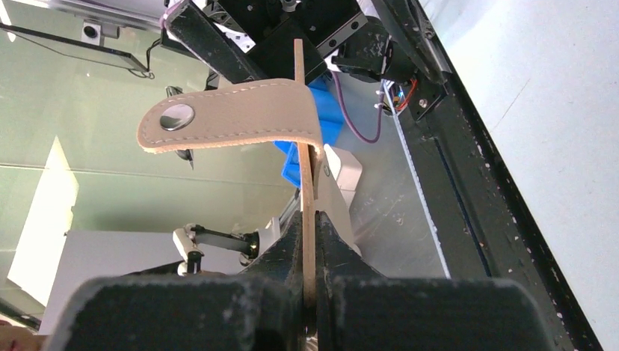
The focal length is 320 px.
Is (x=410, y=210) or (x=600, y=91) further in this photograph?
(x=410, y=210)

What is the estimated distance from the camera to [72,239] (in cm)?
195.8

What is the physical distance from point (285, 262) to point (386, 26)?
0.555 ft

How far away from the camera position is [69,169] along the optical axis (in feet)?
5.12

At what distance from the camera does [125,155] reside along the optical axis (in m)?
1.56

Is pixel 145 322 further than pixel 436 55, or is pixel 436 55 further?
pixel 436 55

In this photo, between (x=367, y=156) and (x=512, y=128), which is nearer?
(x=512, y=128)

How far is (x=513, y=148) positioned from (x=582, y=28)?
13.6cm

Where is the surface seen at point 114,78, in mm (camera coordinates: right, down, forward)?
(-752, -374, 1236)

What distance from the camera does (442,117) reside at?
1.601ft

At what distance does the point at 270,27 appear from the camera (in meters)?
0.22

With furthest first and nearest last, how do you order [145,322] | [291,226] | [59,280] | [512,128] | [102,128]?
1. [59,280]
2. [102,128]
3. [512,128]
4. [291,226]
5. [145,322]

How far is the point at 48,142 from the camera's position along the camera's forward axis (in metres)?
1.40

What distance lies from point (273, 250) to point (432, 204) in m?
0.44

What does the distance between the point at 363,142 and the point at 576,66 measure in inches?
16.04

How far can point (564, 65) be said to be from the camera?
33.5 centimetres

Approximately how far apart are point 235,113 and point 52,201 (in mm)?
2110

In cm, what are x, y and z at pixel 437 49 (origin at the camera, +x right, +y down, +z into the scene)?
(21.3, -21.0, 52.8)

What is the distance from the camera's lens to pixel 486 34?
431mm

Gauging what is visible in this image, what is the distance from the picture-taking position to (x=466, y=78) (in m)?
0.46

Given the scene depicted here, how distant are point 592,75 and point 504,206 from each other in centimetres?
16.0

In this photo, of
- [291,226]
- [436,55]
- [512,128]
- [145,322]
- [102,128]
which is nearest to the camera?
[145,322]

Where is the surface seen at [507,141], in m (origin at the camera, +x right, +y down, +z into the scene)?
(0.242, -0.041, 0.388)
